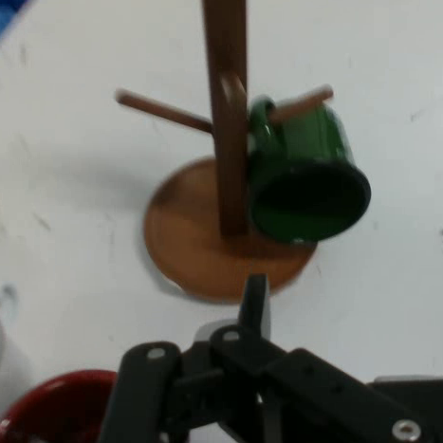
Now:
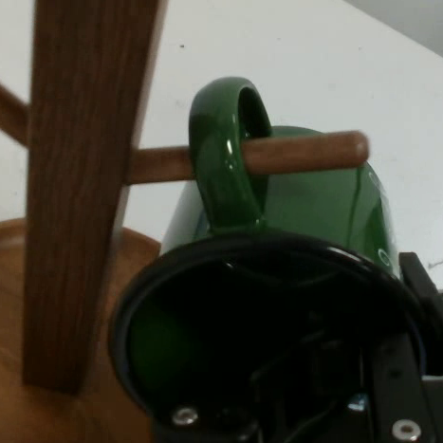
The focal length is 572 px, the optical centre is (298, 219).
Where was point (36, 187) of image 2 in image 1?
[217, 144]
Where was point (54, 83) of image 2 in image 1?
[218, 106]
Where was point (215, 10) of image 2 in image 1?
out of view
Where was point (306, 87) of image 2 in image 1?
[302, 24]
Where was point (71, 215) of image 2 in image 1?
[231, 151]
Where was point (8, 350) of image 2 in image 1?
[207, 225]
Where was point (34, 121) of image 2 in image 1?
[213, 121]
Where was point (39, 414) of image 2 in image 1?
[233, 246]
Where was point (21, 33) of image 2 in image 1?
[124, 60]
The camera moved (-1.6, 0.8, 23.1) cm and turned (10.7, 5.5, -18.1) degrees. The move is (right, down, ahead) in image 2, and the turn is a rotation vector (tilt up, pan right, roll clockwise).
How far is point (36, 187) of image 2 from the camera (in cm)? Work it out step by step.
Same point in image 1: (217, 144)
Lens distortion: small
With the camera's turn undone = (217, 144) rotated by (-10.7, -5.5, 18.1) degrees = (173, 219)
Parallax in x = 173 − 36 = 137 px
Pixels from centre = 173 − 298 = -125 px
Depth = (focal length × move right − pixels from centre × move ahead) ÷ parallax = (572 × (-1.6) − (-125) × 23.1) ÷ 137 = (-915.2 − (-2887.5)) ÷ 137 = 1972.3 ÷ 137 = 14.4 cm
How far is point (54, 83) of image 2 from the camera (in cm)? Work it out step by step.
Same point in image 1: (218, 106)
Lens distortion: small
With the camera's turn undone = (218, 106) rotated by (-10.7, -5.5, 18.1) degrees = (187, 184)
Parallax in x = 187 − 54 = 133 px
Pixels from centre = 187 − 298 = -111 px
Depth = (focal length × move right − pixels from centre × move ahead) ÷ parallax = (572 × (-1.6) − (-111) × 23.1) ÷ 133 = (-915.2 − (-2564.1)) ÷ 133 = 1648.9 ÷ 133 = 12.4 cm
